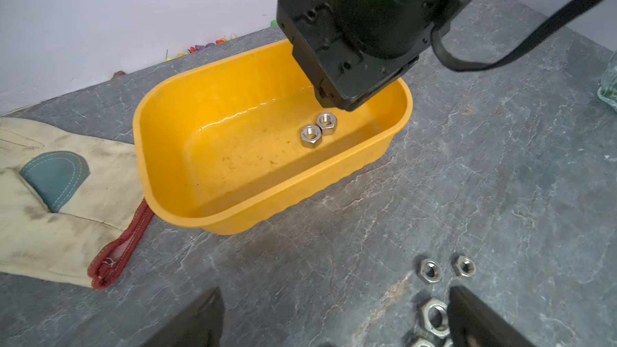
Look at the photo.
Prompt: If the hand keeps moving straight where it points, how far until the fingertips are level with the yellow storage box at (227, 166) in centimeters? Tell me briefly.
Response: Around 16.9 centimeters forward.

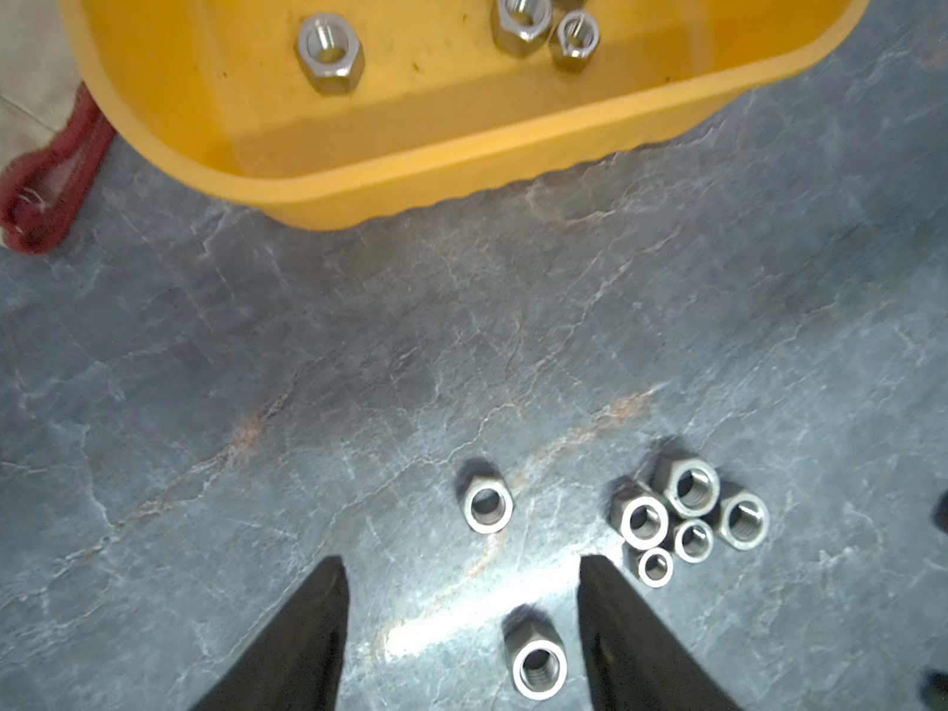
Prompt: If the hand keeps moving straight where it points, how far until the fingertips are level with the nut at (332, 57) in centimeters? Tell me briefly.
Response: Around 13.9 centimeters forward.

